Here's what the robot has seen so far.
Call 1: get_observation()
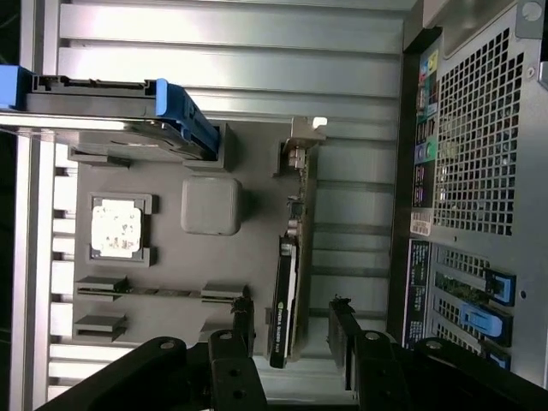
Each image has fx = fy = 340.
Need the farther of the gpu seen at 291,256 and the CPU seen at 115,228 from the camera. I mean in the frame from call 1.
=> My answer is the CPU.
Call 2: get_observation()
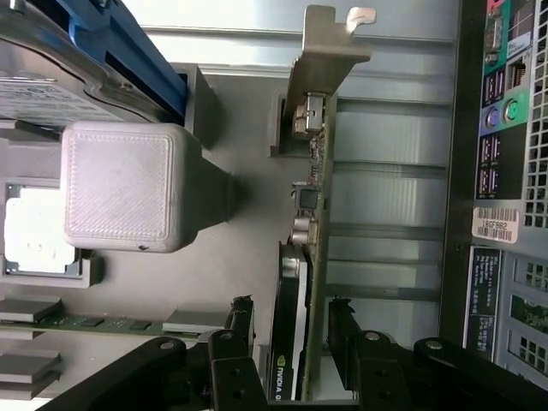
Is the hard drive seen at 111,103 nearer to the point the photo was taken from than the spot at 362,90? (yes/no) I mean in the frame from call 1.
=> Yes.
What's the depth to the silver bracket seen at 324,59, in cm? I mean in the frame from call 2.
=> 9.5 cm from the camera.
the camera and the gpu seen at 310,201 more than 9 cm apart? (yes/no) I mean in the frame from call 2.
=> Yes.
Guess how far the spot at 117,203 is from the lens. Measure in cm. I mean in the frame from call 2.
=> The depth is 7.1 cm.
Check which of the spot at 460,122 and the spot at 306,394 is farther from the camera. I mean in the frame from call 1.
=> The spot at 306,394.
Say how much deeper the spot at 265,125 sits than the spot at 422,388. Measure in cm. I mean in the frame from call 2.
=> 11.8 cm.
